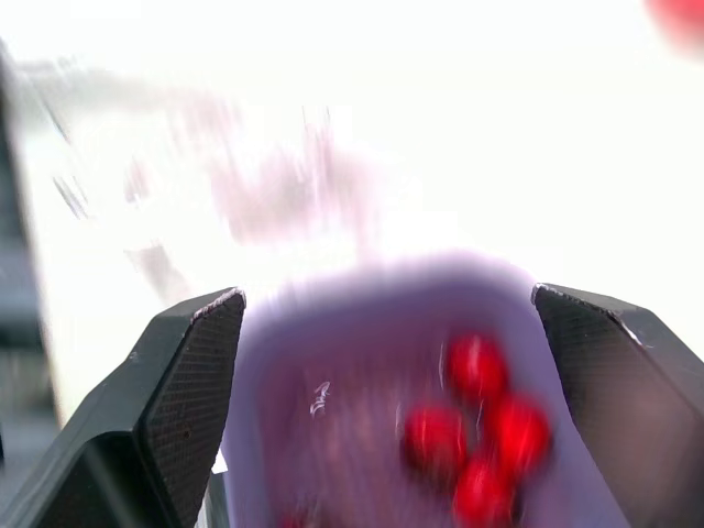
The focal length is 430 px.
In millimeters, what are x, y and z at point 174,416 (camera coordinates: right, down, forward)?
(-26, 22, 62)

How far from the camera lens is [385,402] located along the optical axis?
0.219m

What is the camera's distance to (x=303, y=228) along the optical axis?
11.20 inches

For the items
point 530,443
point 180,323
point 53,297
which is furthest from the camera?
point 53,297

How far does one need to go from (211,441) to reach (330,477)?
5.87 inches

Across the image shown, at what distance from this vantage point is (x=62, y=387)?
248 mm

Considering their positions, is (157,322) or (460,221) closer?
(157,322)

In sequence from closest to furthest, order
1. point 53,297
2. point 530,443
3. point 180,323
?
1. point 180,323
2. point 530,443
3. point 53,297

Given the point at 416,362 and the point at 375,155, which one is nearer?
the point at 416,362

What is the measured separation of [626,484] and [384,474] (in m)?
0.156

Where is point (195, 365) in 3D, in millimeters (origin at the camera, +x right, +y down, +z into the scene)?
(-26, 17, 70)

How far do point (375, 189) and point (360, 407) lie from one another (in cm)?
14.6

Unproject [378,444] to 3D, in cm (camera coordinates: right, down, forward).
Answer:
(1.2, 9.0, 21.2)

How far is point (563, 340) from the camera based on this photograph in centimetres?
8.8

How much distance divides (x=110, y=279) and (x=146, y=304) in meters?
0.033

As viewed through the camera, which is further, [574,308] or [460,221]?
[460,221]

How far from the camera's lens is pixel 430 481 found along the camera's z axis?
0.200 metres

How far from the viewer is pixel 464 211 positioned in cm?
28.8

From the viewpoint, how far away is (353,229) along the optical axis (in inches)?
11.09

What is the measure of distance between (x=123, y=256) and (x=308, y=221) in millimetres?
123

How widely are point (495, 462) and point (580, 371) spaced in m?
0.130

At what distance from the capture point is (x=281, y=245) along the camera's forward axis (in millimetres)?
279

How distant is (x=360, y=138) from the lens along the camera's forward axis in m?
0.318
